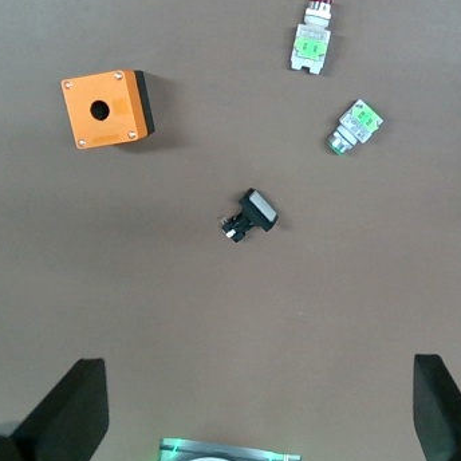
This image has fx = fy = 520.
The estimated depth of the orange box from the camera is 57.1cm.
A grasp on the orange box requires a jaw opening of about 8.7cm.
